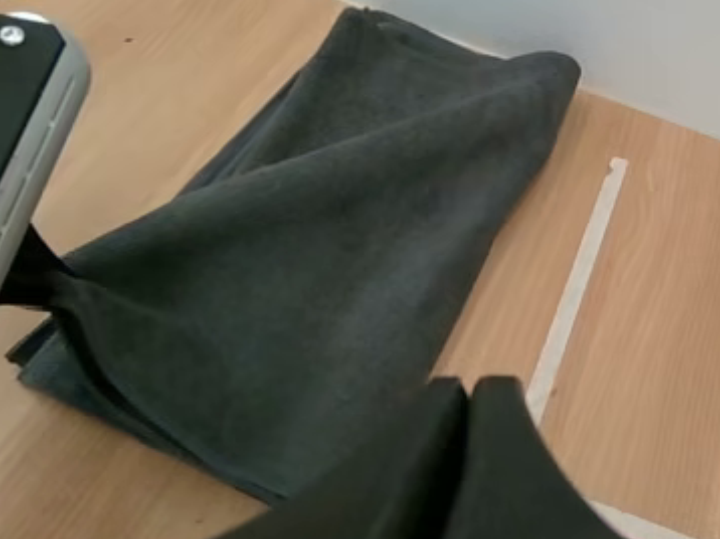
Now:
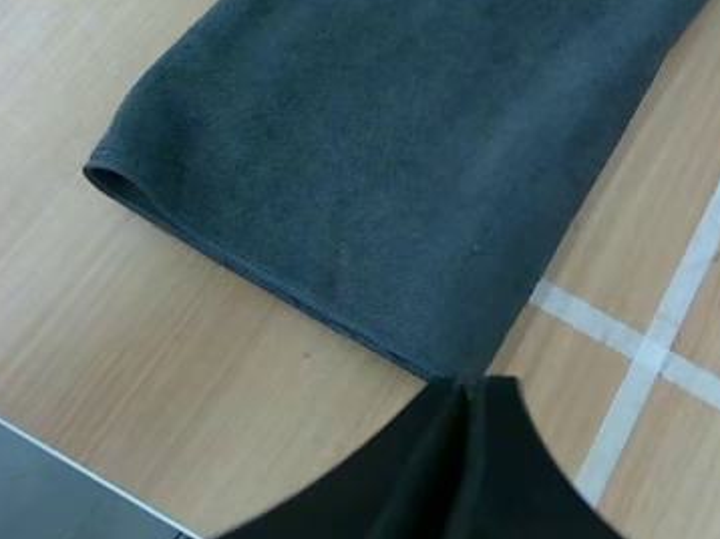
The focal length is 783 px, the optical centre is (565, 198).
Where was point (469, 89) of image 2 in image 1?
[332, 277]
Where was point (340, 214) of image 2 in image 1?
[224, 387]
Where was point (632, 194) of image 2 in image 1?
[477, 348]
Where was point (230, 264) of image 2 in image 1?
[122, 442]
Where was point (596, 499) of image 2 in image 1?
out of view
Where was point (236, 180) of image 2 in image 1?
[128, 370]
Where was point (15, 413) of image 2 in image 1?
out of view
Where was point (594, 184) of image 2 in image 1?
[444, 344]
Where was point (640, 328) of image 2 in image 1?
hidden
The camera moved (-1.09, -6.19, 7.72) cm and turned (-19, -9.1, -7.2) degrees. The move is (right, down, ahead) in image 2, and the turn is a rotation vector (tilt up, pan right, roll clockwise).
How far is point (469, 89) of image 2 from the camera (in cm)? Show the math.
Same point in image 1: (332, 277)
Lens distortion: small
Corrected for the turn = (332, 277) rotated by (19, 9.1, 7.2) degrees = (467, -7)
Parallax in y = -7 - 89 = -96 px
Pixels from centre = -7 - 198 = -205 px
Depth = (focal length * move down - pixels from centre * move ahead) / parallax = (783 * (-6.19) - (-205) * 7.72) / (-96) = (-4846.77 - (-1582.6)) / (-96) = -3264.17 / (-96) = 34.0 cm
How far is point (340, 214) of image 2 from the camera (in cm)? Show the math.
Same point in image 1: (224, 387)
Lens distortion: small
Corrected for the turn = (224, 387) rotated by (19, 9.1, 7.2) degrees = (364, 87)
Parallax in y = 87 - 214 = -127 px
Pixels from centre = 87 - 198 = -111 px
Depth = (focal length * move down - pixels from centre * move ahead) / parallax = (783 * (-6.19) - (-111) * 7.72) / (-127) = (-4846.77 - (-856.92)) / (-127) = -3989.85 / (-127) = 31.4 cm
